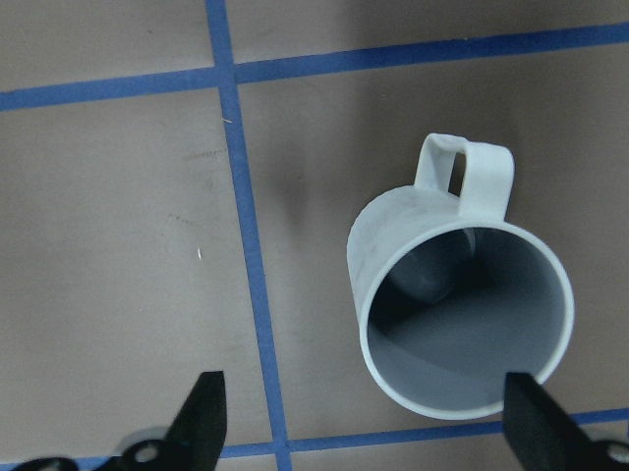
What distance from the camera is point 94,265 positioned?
26.6 cm

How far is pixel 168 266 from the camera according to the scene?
0.267 m

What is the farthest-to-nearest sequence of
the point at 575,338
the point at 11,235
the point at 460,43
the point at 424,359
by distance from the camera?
the point at 575,338 → the point at 11,235 → the point at 460,43 → the point at 424,359

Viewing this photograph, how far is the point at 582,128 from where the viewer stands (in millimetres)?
248

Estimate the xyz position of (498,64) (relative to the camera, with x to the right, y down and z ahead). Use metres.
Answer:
(0.094, -0.089, 0.238)

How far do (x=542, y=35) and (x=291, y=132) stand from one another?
0.139m

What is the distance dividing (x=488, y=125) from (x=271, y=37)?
124 mm

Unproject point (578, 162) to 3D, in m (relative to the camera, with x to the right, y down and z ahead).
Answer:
(0.145, -0.041, 0.254)

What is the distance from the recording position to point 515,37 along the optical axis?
9.21 inches

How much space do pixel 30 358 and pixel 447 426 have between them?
272mm

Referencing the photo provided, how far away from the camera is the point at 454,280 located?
25.8 cm

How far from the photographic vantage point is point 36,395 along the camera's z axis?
291 mm

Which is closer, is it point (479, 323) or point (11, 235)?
point (479, 323)

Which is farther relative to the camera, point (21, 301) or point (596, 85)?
point (21, 301)

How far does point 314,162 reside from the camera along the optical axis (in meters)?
0.251

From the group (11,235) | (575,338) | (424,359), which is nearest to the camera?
(424,359)

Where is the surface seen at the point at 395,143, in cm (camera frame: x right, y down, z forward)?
(4.2, -5.0, 24.9)

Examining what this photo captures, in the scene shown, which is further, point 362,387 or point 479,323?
point 362,387

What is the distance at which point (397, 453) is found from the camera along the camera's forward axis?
31.0 cm

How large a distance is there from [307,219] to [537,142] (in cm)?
13.4

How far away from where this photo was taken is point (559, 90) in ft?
0.795

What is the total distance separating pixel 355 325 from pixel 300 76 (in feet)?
0.491

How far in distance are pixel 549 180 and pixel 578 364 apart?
0.126 meters
